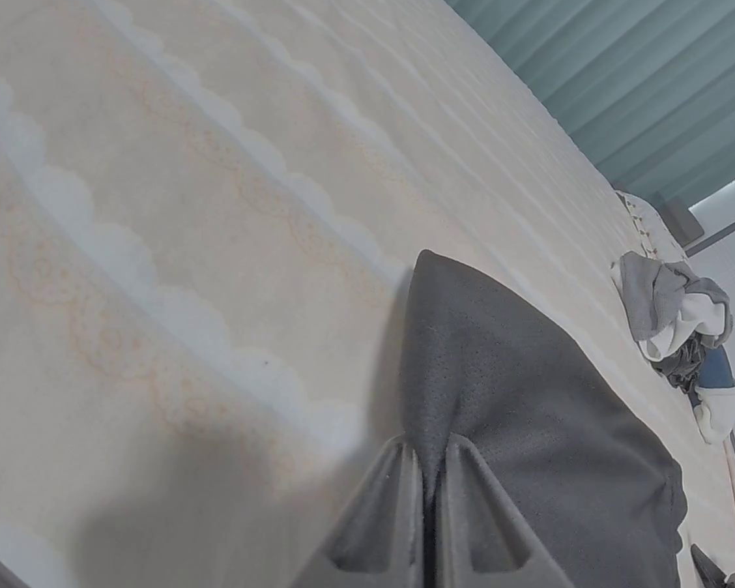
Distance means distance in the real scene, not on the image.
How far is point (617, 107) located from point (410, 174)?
158.4 centimetres

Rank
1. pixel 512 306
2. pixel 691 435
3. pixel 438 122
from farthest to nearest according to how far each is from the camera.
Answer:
pixel 691 435 > pixel 438 122 > pixel 512 306

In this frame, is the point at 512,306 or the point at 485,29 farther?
the point at 485,29

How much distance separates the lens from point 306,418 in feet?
0.335

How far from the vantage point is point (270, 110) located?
15.1cm

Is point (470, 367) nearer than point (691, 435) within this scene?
Yes

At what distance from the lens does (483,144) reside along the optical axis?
12.19 inches

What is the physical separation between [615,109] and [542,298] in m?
1.534

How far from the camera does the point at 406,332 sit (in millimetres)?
134

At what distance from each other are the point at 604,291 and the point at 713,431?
0.441 metres

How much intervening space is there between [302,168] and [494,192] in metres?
0.182

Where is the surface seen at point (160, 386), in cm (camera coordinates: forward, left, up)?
(8.3, 5.5, -2.4)

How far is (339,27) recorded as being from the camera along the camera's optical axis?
9.46 inches

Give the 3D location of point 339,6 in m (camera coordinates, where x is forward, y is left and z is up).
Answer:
(0.265, 0.038, 0.276)

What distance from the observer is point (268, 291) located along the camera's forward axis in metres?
0.114

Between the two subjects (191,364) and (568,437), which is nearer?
(191,364)

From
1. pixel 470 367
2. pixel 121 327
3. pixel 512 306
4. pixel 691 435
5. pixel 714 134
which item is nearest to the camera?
pixel 121 327

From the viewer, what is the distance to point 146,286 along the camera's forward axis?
0.091m

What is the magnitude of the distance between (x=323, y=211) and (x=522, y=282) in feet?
0.500

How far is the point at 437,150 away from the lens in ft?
0.775

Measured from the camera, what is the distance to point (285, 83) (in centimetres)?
16.6

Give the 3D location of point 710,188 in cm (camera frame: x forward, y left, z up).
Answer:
(110.4, -169.7, 51.1)

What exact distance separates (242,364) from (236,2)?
0.229 meters
